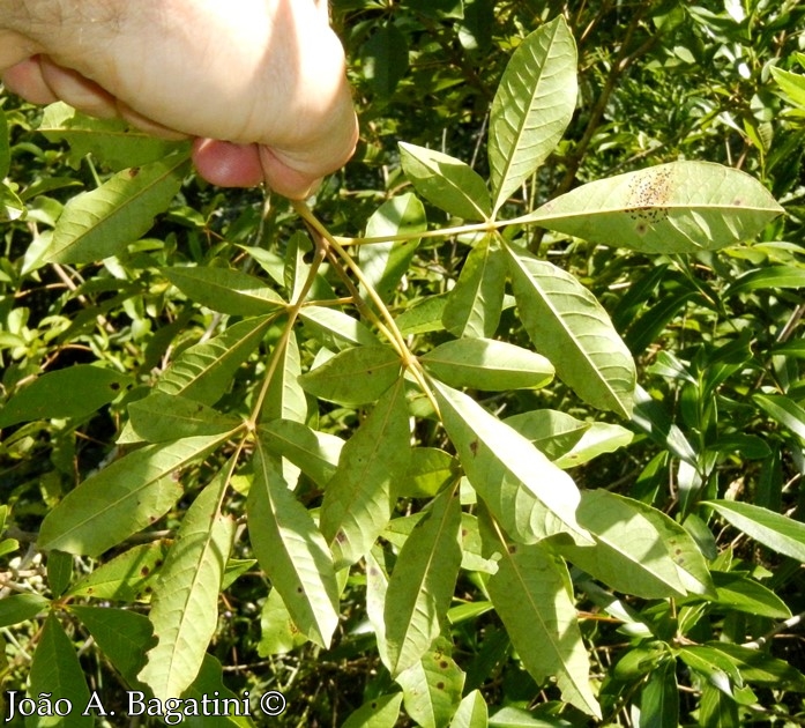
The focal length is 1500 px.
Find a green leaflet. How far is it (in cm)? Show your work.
Pixel: (663, 208)
Edges: (520, 220), (776, 203)
Apparent size = √((776 − 520)² + (220 − 203)²) = 257 px
Real size ≈ 9.0 cm
Depth = focal length × real size / apparent size = 1500 × 9.0 / 257 = 52.5 cm
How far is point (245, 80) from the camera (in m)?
0.54
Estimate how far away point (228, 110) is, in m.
0.54
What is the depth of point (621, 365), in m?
0.53
